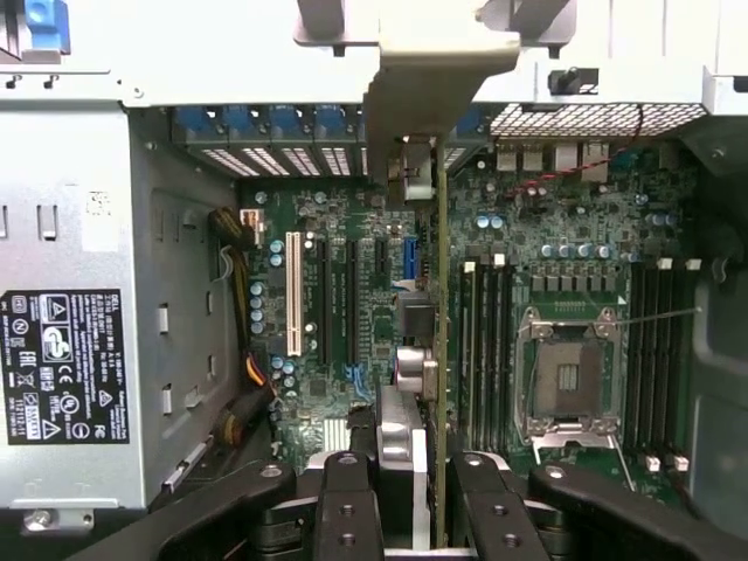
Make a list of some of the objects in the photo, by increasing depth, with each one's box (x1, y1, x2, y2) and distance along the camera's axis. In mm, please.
blue plastic latch: [25, 0, 71, 54]; 179 mm
blue plastic latch: [316, 105, 345, 132]; 203 mm
blue plastic latch: [175, 106, 212, 132]; 205 mm
blue plastic latch: [269, 105, 300, 133]; 205 mm
blue plastic latch: [223, 105, 254, 133]; 205 mm
blue plastic latch: [456, 108, 482, 134]; 209 mm
black memory slot: [317, 240, 333, 365]; 324 mm
black memory slot: [345, 241, 360, 365]; 325 mm
black memory slot: [638, 268, 660, 450]; 329 mm
black memory slot: [652, 270, 678, 451]; 331 mm
black memory slot: [494, 265, 514, 455]; 332 mm
green motherboard: [241, 145, 699, 501]; 332 mm
black memory slot: [473, 265, 490, 450]; 332 mm
black memory slot: [624, 263, 644, 450]; 334 mm
black memory slot: [482, 266, 500, 452]; 335 mm

